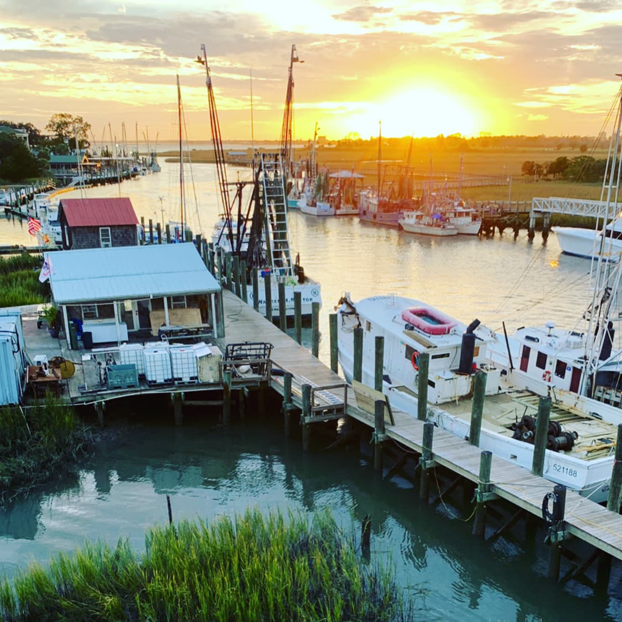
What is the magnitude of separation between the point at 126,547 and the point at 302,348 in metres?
12.7

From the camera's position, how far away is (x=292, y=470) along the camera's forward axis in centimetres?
1853

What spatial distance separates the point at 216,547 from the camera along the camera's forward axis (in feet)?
38.0

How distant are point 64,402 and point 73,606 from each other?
9107mm

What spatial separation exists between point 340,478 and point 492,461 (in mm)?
4586

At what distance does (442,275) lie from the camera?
161ft

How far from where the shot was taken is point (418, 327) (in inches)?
794

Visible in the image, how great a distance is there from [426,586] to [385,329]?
359 inches

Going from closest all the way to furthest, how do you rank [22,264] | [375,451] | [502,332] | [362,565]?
[362,565] → [375,451] → [502,332] → [22,264]

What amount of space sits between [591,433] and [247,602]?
1072cm

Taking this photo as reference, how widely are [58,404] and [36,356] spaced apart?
3.20m

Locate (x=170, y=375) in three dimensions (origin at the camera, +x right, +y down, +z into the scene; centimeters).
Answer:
(-459, 210, 2003)

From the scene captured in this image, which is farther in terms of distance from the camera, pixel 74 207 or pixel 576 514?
pixel 74 207

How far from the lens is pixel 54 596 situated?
434 inches

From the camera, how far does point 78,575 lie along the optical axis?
36.3 feet

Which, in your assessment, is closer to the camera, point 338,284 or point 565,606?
point 565,606

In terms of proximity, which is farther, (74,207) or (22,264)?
(22,264)

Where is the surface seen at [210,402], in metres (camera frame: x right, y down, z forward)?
(-3.35, 3.05, 20.48)

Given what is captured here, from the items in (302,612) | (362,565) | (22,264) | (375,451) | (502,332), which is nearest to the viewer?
(302,612)

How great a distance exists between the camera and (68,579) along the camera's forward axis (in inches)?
442

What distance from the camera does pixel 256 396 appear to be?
22.2 metres

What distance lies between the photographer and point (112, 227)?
3456cm

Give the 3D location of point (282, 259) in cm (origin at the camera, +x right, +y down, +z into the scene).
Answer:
(-163, -296, 3516)
